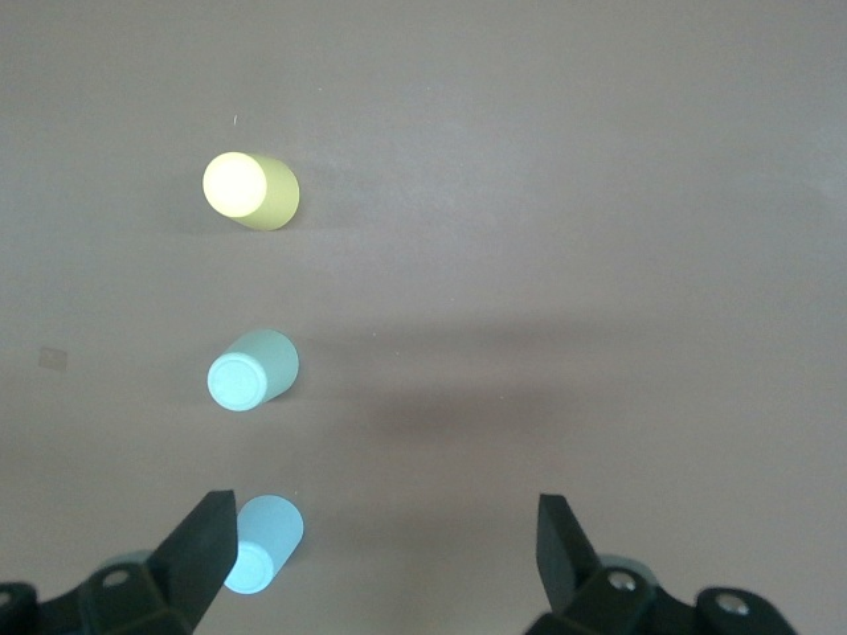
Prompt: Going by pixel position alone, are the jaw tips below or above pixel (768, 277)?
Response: below

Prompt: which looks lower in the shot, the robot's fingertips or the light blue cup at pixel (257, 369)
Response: the robot's fingertips

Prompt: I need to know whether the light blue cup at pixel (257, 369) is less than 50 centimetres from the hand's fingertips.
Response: yes

